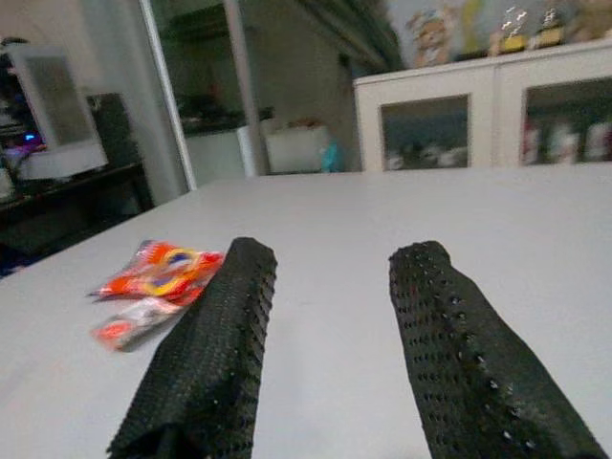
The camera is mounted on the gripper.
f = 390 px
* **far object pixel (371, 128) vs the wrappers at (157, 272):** Pixel (371, 128).
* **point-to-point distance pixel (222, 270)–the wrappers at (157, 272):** 0.406 m.
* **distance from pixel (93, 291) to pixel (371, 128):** 0.846 m.
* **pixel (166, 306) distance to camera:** 0.395 m.
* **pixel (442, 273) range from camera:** 0.081 m.
